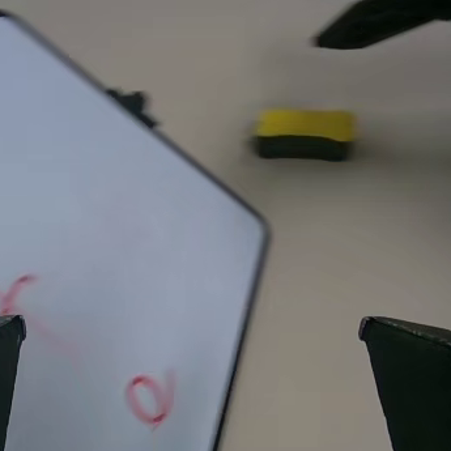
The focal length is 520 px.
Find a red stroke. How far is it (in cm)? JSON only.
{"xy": [162, 395], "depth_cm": 25.8}
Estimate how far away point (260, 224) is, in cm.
34.5
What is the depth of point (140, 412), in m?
0.245
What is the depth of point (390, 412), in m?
0.094
